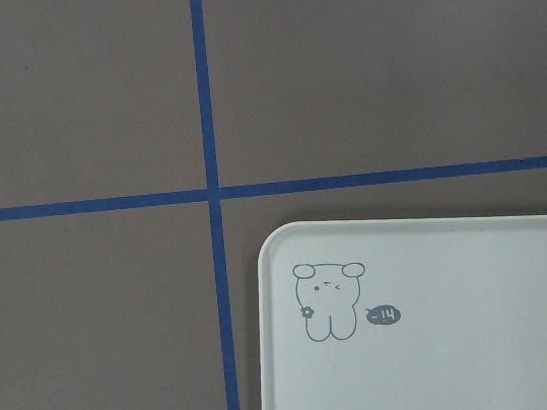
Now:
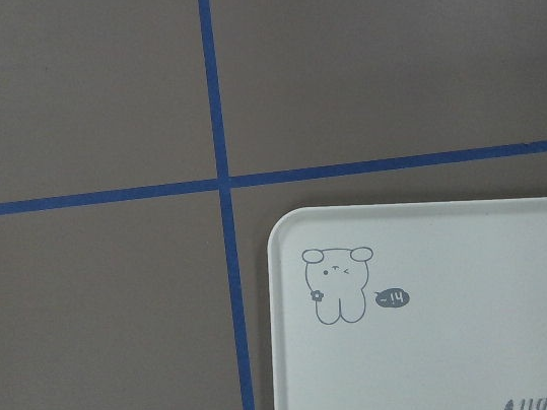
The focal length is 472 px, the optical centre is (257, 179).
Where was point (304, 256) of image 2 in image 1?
[295, 271]
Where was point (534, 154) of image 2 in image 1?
[530, 171]
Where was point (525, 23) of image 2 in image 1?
[525, 36]
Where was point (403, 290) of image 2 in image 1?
[394, 307]
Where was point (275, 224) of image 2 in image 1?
[266, 239]
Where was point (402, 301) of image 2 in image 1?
[393, 319]
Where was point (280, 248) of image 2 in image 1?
[271, 263]
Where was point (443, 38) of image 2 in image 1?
[443, 48]
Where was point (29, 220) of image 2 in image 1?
[8, 229]
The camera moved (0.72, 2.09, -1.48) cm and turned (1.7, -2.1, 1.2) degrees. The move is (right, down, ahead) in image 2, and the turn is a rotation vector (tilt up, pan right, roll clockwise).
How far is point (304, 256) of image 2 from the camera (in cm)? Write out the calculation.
In image 1: (295, 271)
Lens distortion: small
Corrected for the turn = (295, 271) rotated by (-1.7, 2.1, -1.2) degrees = (315, 285)
Shift in y = 285 - 256 = 29 px
Pixels from centre = 285 - 179 = 106 px
Depth = (focal length * move down - pixels from centre * move ahead) / shift = (472 * 2.09 - 106 * (-1.48)) / 29 = (986.48 - (-156.88)) / 29 = 1143.36 / 29 = 39.4 cm
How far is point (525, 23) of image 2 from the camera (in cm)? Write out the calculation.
In image 1: (525, 36)
Lens distortion: small
Corrected for the turn = (525, 36) rotated by (-1.7, 2.1, -1.2) degrees = (543, 42)
Shift in y = 42 - 23 = 19 px
Pixels from centre = 42 - 179 = -137 px
Depth = (focal length * move down - pixels from centre * move ahead) / shift = (472 * 2.09 - (-137) * (-1.48)) / 19 = (986.48 - 202.76) / 19 = 783.72 / 19 = 41.2 cm
